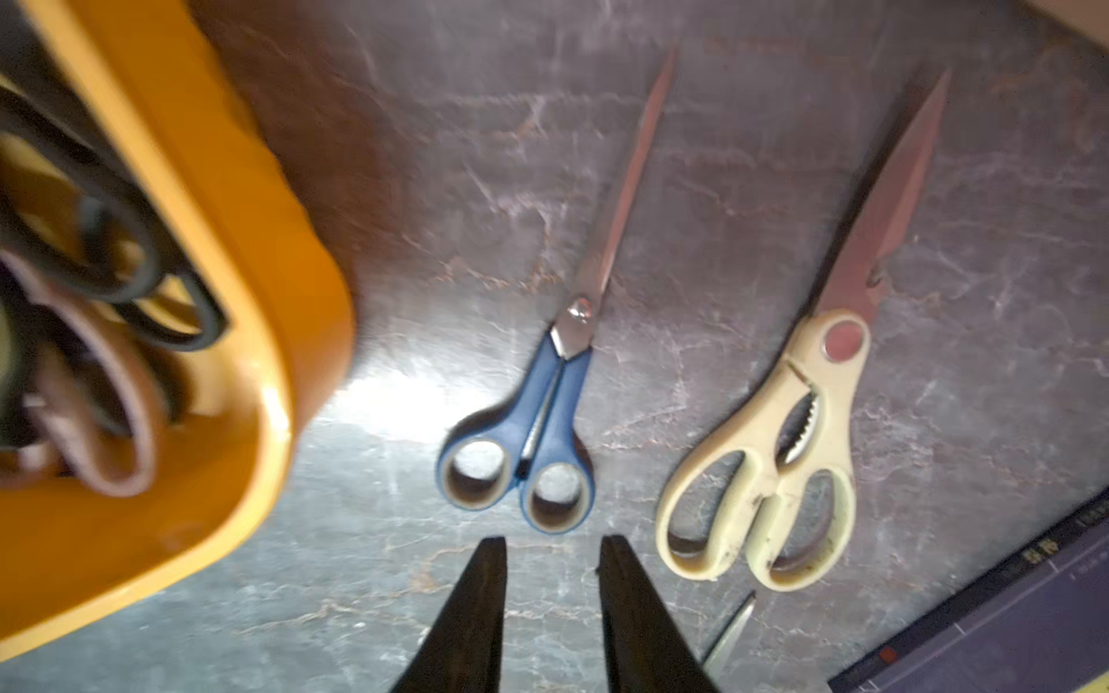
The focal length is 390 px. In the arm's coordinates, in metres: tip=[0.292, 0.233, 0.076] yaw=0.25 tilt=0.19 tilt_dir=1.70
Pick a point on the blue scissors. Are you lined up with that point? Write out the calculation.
Blue scissors: at (556, 373)
Where the gripper would land: (546, 434)
Gap right in the picture ~ 0.004 m
Gap up in the picture ~ 0.023 m
Picture right, in the arm's axes = (cos(yaw), sin(yaw)) = (cos(0.25), sin(0.25)) = (0.969, 0.247)
Picture up, in the arm's axes = (-sin(yaw), cos(yaw)) = (-0.247, 0.969)
Move = gap right * picture right + gap up * picture up = 0.004 * (0.969, 0.247) + 0.023 * (-0.247, 0.969) = (-0.002, 0.023) m
New position = tip + move = (0.292, 0.233) + (-0.002, 0.023) = (0.290, 0.256) m
Distance to move = sqrt((-0.002)**2 + 0.023**2) = 0.023 m
Lined up (within 0.02 m)? 0.023 >= 0.02, so no
